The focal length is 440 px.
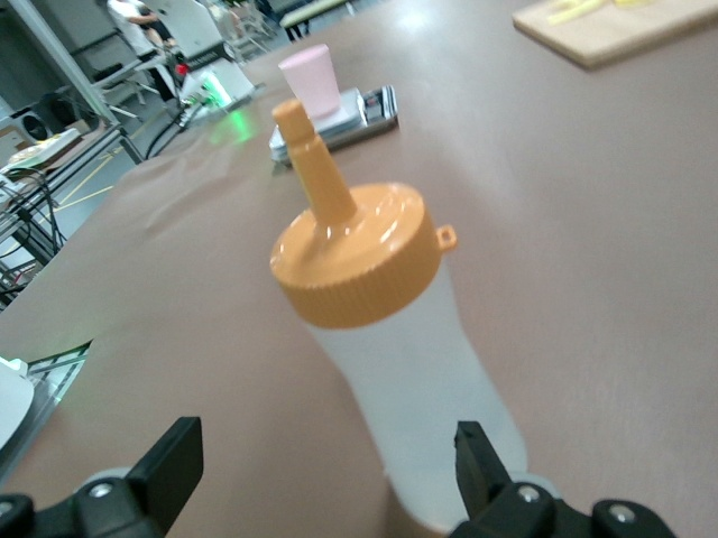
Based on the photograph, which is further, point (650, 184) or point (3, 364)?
point (3, 364)

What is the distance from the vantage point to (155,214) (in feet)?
2.378

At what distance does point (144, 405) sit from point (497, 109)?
1.659 ft

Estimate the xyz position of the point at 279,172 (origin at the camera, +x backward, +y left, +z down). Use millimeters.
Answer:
(-654, 123, -149)

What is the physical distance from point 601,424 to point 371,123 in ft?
1.648

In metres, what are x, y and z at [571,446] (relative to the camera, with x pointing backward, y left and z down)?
(-0.212, -0.103, 0.087)

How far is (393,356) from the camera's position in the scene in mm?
135

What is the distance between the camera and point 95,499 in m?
0.101

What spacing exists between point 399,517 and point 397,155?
0.426 meters

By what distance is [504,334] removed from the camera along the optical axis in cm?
27.8

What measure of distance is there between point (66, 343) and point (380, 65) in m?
0.771

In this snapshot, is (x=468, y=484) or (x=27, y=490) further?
(x=27, y=490)

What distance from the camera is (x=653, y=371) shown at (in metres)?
0.225

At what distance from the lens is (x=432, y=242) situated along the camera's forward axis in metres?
0.128

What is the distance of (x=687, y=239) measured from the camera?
0.922 ft

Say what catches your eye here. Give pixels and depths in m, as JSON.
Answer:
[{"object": "bottle", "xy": [386, 360], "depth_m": 0.135}]

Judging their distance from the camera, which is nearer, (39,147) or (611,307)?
(611,307)

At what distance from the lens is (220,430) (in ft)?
1.007
